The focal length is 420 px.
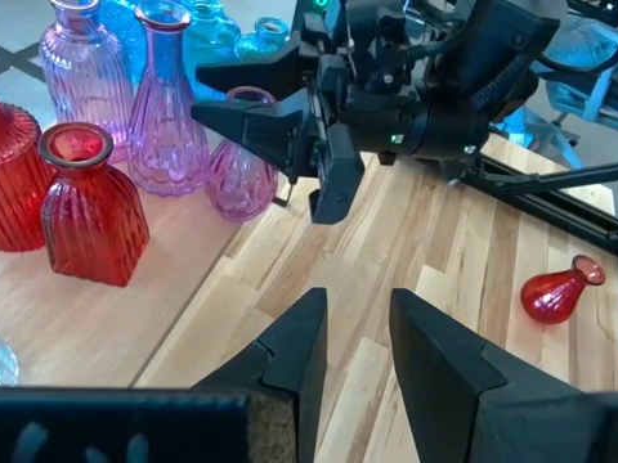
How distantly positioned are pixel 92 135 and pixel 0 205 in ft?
0.267

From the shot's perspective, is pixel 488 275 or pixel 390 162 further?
pixel 488 275

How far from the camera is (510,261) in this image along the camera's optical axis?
61.3 centimetres

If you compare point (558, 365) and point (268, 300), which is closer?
point (268, 300)

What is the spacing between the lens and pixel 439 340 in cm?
7.5

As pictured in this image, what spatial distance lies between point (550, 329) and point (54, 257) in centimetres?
58.0

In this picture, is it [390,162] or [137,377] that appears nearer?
[137,377]

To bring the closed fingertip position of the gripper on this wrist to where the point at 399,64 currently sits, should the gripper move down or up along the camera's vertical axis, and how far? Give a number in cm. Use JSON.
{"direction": "up", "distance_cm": 11.9}

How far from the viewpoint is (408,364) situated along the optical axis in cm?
8.9

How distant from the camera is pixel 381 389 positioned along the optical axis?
1.485 ft

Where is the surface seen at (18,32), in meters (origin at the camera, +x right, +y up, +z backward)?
(-1.326, 0.911, -1.953)

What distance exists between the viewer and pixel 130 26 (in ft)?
1.215

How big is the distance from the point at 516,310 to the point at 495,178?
0.779 ft

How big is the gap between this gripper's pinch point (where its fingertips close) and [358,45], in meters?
0.189

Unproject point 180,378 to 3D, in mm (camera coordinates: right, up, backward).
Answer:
(-126, -146, -415)

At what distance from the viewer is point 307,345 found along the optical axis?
0.238ft

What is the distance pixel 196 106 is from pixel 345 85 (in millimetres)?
95

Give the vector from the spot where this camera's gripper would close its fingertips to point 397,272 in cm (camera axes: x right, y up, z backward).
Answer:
(10.4, -3.4, -44.5)

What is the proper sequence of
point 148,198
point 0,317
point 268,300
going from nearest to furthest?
1. point 0,317
2. point 148,198
3. point 268,300

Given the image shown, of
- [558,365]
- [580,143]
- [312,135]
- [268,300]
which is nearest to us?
[312,135]

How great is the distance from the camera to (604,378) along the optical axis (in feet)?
1.718

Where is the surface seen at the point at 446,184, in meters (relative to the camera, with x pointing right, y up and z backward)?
(0.228, 0.078, -0.685)

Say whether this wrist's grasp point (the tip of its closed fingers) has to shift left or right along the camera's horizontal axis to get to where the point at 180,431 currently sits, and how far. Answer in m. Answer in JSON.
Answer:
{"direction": "left", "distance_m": 0.026}

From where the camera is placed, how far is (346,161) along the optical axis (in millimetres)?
223

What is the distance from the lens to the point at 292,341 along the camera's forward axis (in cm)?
7.4

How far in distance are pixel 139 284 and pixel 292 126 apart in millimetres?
162

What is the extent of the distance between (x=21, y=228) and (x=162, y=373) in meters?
0.198
